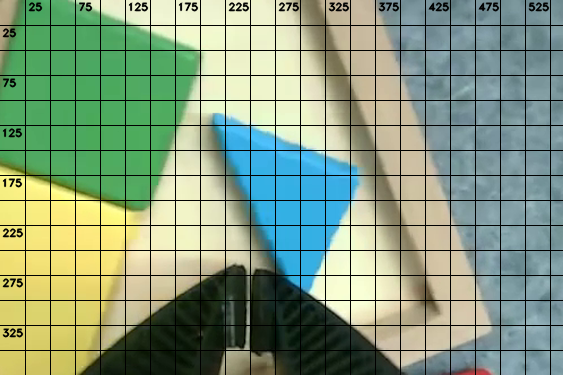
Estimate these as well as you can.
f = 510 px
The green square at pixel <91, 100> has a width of 4 cm.
